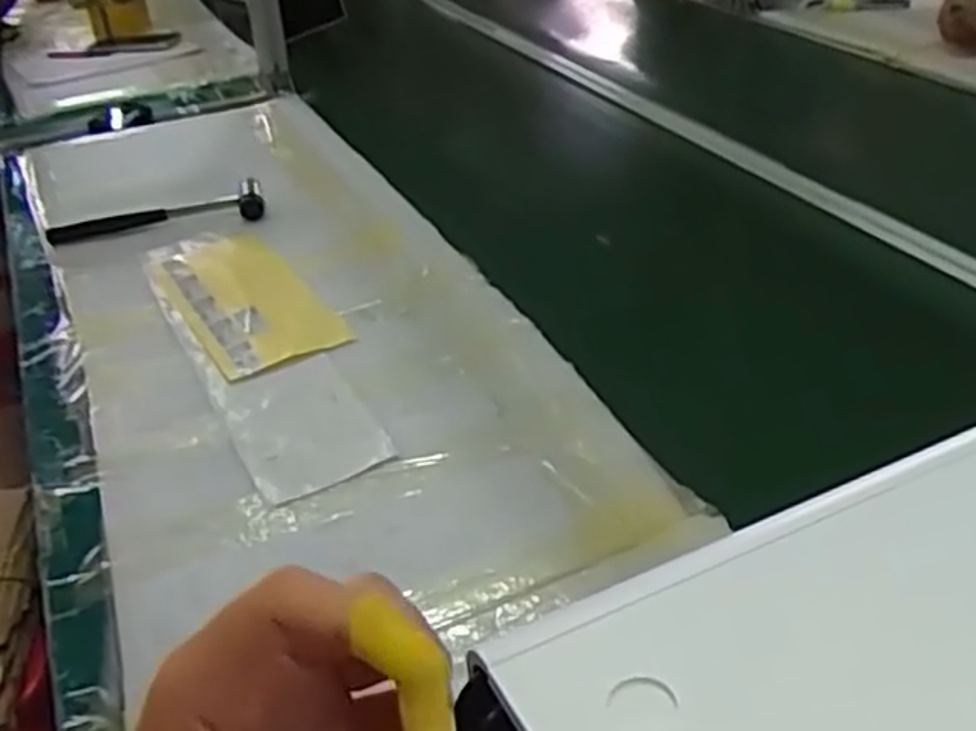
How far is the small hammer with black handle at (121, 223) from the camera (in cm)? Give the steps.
Opposite edges: (49, 244), (261, 190)
True span ~ 25.1 cm
Span in the image = sqrt((261 - 49)**2 + (244 - 190)**2) = 219 px
Focal length ~ 980 px
Distance from the camera = focal length * true span / span in the image = 980 * 25.1 / 219 = 112.3 cm
